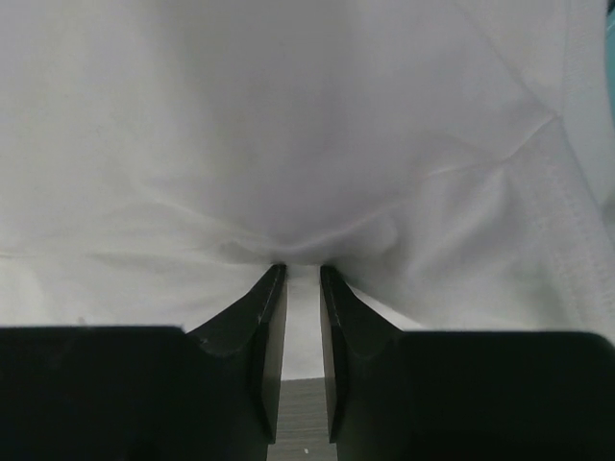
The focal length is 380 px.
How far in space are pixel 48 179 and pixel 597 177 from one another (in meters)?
0.176

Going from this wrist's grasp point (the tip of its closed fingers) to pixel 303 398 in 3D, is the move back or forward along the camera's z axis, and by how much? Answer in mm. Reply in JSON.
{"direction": "forward", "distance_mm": 74}

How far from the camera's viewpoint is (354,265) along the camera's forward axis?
0.464 feet

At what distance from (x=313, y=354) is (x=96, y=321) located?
102 mm

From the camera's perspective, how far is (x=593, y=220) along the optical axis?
0.117 metres

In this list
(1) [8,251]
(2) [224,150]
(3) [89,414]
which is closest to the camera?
(3) [89,414]

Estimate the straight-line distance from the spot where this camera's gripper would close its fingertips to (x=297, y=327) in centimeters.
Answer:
3.0

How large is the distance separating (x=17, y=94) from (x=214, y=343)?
96mm

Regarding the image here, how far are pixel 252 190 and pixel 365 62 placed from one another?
5.3 cm

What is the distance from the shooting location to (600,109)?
0.328 feet

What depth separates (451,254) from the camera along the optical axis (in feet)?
0.429

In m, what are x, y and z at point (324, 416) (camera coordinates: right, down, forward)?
(0.010, 0.118, 0.237)

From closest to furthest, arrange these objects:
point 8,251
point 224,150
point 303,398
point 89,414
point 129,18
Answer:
point 89,414, point 129,18, point 224,150, point 8,251, point 303,398

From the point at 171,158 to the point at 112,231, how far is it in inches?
1.62

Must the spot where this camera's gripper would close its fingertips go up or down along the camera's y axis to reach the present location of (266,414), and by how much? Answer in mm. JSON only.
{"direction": "down", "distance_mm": 22}

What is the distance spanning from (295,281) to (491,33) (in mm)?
103

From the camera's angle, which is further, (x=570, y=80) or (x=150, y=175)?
(x=150, y=175)

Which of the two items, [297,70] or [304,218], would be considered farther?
[304,218]

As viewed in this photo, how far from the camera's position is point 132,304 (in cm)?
16.5

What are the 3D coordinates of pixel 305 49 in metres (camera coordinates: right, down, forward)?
(-0.001, -0.048, 0.099)

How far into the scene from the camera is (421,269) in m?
0.137

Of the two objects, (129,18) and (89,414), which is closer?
(89,414)

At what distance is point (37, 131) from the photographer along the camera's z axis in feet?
0.380

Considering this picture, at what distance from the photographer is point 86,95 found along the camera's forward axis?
0.108 metres

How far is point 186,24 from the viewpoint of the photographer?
0.316ft

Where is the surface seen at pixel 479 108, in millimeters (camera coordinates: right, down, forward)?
(47, -34, 104)

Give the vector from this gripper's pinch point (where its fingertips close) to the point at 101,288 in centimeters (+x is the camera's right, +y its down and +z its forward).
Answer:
(-8.6, 0.7, 1.0)
